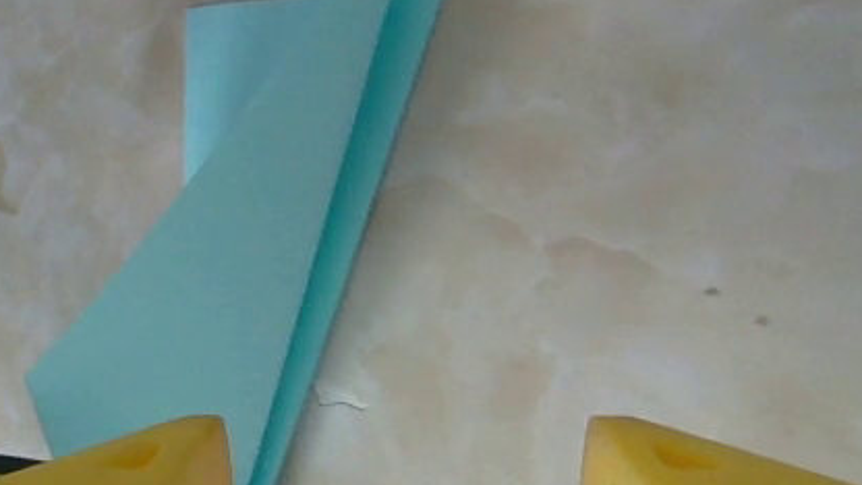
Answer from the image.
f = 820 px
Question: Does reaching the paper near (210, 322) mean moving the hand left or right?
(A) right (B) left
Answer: B

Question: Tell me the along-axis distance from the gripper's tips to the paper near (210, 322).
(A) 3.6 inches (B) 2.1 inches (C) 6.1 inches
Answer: A

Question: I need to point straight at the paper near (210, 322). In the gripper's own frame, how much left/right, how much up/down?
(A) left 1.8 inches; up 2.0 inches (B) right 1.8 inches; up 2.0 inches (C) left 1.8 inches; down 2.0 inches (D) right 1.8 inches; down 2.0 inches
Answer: C

